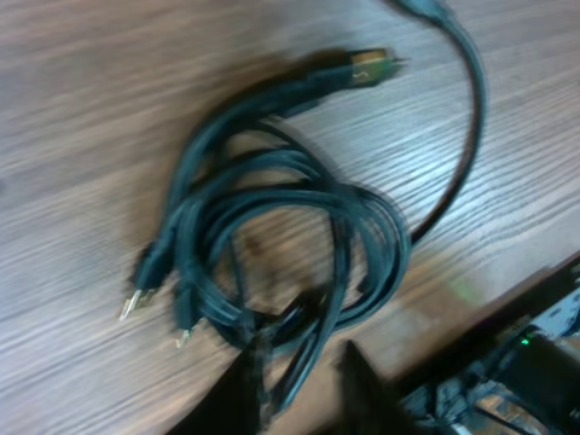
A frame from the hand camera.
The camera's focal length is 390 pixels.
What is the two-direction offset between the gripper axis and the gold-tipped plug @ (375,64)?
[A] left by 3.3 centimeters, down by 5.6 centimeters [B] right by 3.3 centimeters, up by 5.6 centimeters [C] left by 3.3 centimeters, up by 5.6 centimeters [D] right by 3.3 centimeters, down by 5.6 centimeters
[B]

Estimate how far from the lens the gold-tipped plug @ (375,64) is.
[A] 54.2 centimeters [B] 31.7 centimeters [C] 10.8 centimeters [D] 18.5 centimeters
[D]

